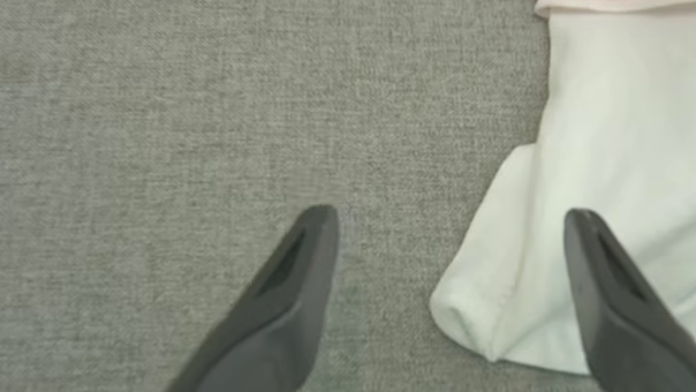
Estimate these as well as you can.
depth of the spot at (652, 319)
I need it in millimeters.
73
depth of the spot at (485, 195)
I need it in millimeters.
139
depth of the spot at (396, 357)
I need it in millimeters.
132
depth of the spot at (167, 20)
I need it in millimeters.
162
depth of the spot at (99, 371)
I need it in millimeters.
135
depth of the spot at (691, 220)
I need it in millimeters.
116
